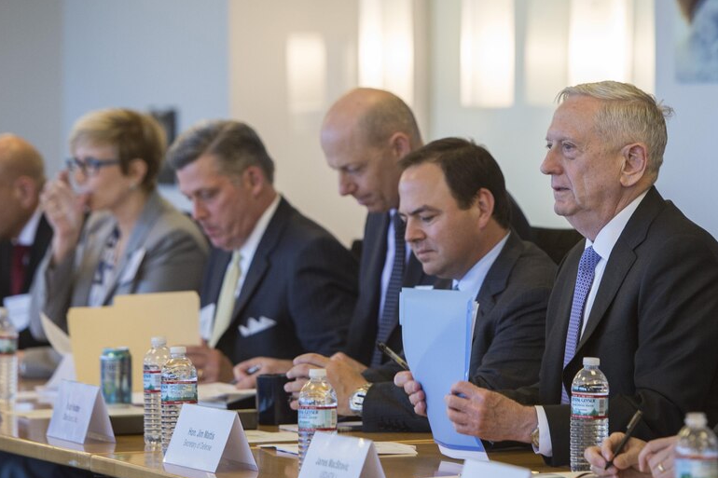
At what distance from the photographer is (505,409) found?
18.8ft

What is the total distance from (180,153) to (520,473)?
16.0 feet

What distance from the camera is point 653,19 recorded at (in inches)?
395

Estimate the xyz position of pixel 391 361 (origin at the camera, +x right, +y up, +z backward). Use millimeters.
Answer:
(88, -338, -7745)

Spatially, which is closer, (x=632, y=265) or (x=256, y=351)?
(x=632, y=265)

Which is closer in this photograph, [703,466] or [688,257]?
[703,466]

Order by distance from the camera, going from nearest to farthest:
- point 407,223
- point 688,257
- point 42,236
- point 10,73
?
point 688,257, point 407,223, point 42,236, point 10,73

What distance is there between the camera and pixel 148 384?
6.69 metres

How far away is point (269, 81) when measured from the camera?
12.0 meters

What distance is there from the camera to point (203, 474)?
5.85 meters

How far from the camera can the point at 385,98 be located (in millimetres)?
8811

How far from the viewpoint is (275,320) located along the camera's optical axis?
8698 millimetres

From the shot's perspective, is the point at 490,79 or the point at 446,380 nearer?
the point at 446,380

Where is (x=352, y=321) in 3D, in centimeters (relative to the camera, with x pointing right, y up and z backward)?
(-2, -25, -854)

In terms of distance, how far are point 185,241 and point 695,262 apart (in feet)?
14.4

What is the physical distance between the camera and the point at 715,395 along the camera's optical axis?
235 inches

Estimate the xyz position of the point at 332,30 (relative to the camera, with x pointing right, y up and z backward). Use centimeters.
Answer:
(-11, 90, -1220)

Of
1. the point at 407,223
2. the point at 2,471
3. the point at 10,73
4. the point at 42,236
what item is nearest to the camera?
the point at 407,223

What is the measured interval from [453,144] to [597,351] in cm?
126

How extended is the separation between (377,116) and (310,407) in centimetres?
286

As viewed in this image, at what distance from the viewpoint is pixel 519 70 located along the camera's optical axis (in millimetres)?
11614

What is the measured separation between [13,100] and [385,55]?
3833 mm

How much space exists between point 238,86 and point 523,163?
4.17ft
